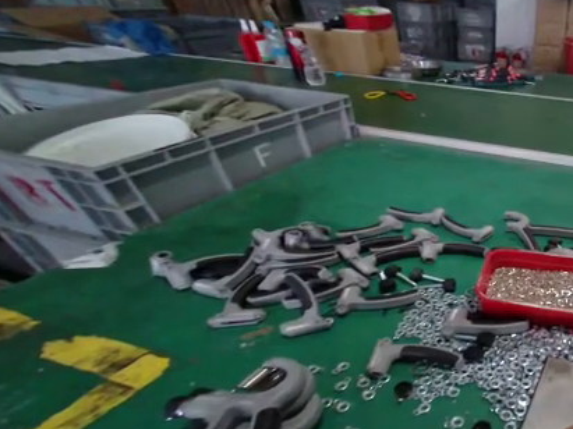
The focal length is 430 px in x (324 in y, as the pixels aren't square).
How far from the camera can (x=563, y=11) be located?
317.2cm

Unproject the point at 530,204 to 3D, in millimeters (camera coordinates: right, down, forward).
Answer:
(418, -26, 750)

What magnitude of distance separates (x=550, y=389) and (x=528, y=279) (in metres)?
0.194

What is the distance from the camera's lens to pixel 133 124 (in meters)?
1.181

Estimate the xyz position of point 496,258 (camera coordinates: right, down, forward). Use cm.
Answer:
(25.3, 8.1, 54.9)

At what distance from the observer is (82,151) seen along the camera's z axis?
45.63 inches

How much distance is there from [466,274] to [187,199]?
0.567 m

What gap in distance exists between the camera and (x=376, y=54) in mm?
1915

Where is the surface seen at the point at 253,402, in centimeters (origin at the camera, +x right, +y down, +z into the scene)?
(-2.4, 21.4, 43.8)

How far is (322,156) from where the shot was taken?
1.140m

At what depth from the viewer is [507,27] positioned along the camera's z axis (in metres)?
4.050

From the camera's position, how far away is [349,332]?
0.589 meters

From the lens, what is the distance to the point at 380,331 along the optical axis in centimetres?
57.5

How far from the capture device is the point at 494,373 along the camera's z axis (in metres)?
0.446
